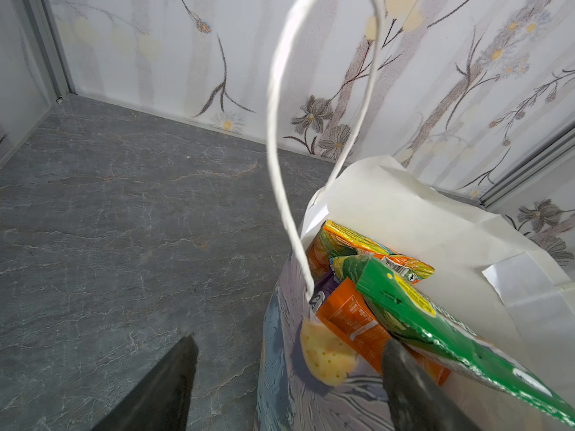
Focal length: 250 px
Distance the end effector must still advance to come level with the green packet near x=409, y=315?
27 millimetres
To center the gripper on the orange chip packet near x=343, y=313, go left or right?
Right
For alignment with the green packet near x=409, y=315, would you move the gripper left or right?
Right
